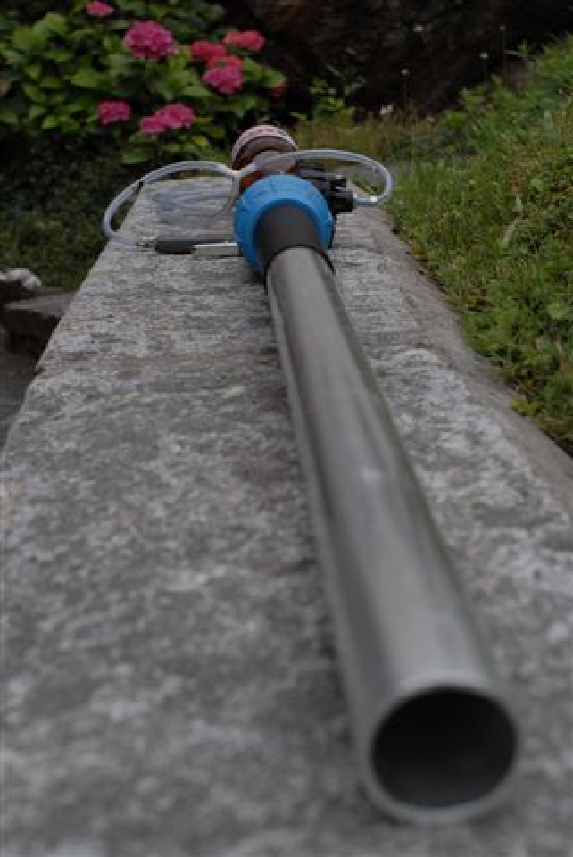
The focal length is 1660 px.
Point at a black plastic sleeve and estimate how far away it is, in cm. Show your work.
Position in the image: (286, 234)
Endpoints: (256, 241), (315, 227)
Apparent size = sqrt((315 - 256)**2 + (241 - 227)**2) = 61 px
True size ~ 4.8 cm
Distance = focal length * true size / apparent size = 1660 * 4.8 / 61 = 130.6 cm
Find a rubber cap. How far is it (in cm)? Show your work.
Position in the image: (275, 199)
Endpoints: (234, 222), (323, 199)
Apparent size = sqrt((323 - 234)**2 + (222 - 199)**2) = 92 px
True size ~ 7.6 cm
Distance = focal length * true size / apparent size = 1660 * 7.6 / 92 = 137.1 cm
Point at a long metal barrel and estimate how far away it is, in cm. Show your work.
Position in the image: (384, 574)
Endpoints: (293, 252), (459, 815)
Apparent size = sqrt((459 - 293)**2 + (815 - 252)**2) = 587 px
True size ~ 30.6 cm
Distance = focal length * true size / apparent size = 1660 * 30.6 / 587 = 86.5 cm
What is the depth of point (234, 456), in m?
1.10
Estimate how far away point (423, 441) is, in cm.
110.4
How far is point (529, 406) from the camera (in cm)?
124.6
